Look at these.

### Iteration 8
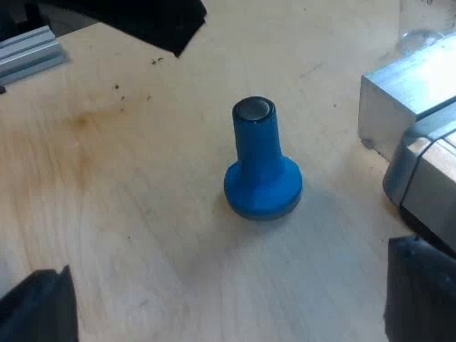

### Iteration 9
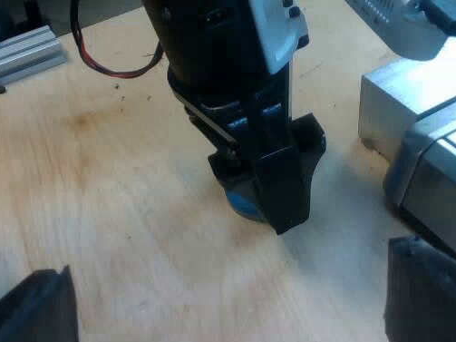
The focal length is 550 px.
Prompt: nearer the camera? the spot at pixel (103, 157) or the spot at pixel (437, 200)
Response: The spot at pixel (437, 200).

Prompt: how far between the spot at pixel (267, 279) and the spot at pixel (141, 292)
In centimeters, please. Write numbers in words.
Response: Seven centimetres.

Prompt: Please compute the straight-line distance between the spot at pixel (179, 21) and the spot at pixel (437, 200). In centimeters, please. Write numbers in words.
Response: Sixteen centimetres.

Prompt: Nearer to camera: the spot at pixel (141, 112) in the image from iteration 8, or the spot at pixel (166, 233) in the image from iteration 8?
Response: The spot at pixel (166, 233) in the image from iteration 8.

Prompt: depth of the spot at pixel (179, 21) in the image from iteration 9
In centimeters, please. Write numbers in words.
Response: Twenty-three centimetres.

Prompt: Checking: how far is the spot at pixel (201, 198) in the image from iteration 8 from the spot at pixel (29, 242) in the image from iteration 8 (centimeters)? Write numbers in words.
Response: Eleven centimetres.

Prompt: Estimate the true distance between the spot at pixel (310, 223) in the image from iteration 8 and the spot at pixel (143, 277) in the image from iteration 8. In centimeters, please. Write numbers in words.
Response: Eleven centimetres.

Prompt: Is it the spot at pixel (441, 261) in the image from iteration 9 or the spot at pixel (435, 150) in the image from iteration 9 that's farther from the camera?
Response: The spot at pixel (435, 150) in the image from iteration 9.

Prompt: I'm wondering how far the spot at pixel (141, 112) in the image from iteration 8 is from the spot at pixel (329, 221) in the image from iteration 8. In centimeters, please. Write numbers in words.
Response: Eighteen centimetres.

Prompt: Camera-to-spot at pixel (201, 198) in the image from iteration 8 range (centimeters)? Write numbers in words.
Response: Thirty-seven centimetres.

